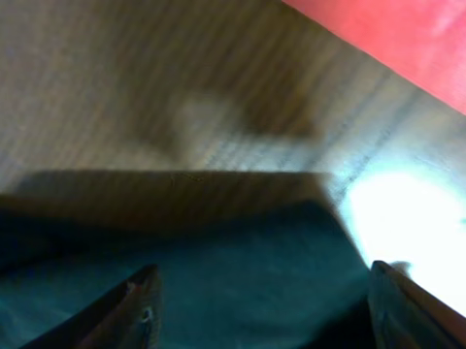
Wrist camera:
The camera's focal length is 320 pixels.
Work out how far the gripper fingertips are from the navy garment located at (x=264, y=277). 24 mm
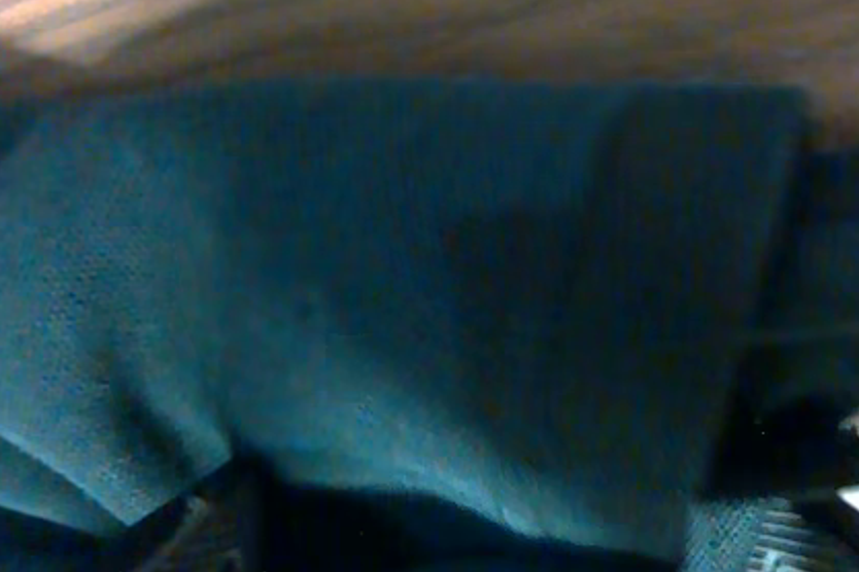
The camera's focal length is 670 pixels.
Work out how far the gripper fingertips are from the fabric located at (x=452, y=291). 41 mm
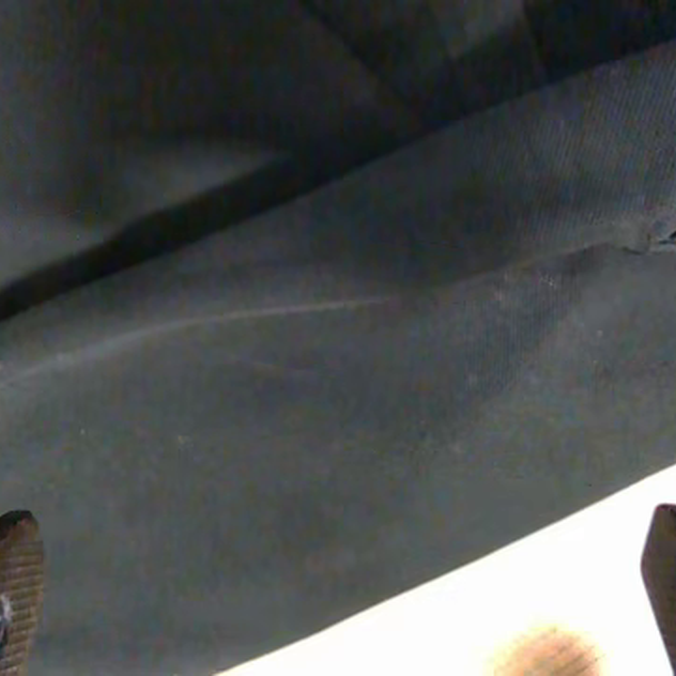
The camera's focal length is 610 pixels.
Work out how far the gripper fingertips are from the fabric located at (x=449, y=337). 79 mm
